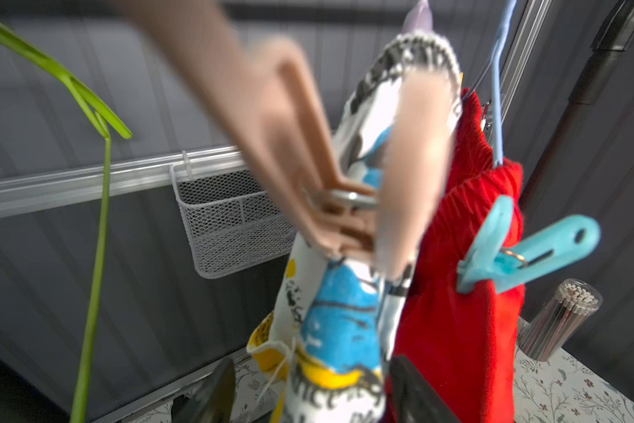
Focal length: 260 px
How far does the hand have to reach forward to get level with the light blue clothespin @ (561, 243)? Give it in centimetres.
4.7 centimetres

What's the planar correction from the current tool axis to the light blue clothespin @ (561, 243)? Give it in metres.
right: 0.122 metres, up: 0.021 metres

